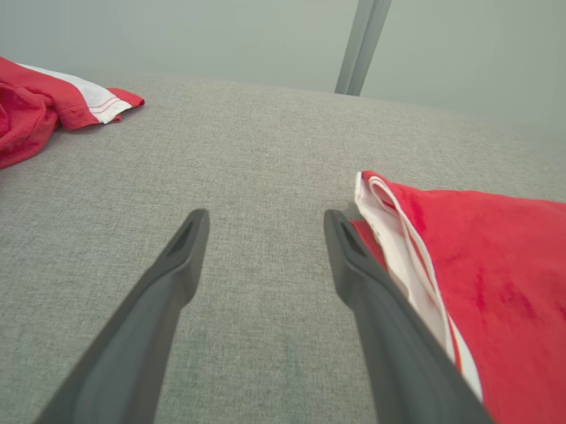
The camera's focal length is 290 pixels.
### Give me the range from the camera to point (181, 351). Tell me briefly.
5.3 in or so.

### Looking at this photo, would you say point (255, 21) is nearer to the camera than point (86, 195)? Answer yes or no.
no

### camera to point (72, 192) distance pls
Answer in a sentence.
I'd say 7.2 in.

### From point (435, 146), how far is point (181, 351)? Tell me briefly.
Estimated: 11.7 in.

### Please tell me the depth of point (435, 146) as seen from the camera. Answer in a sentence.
It's about 12.0 in away.

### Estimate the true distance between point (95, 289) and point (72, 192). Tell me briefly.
Around 3.1 in, point to point.

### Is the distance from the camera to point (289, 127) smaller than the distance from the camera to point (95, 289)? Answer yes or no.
no

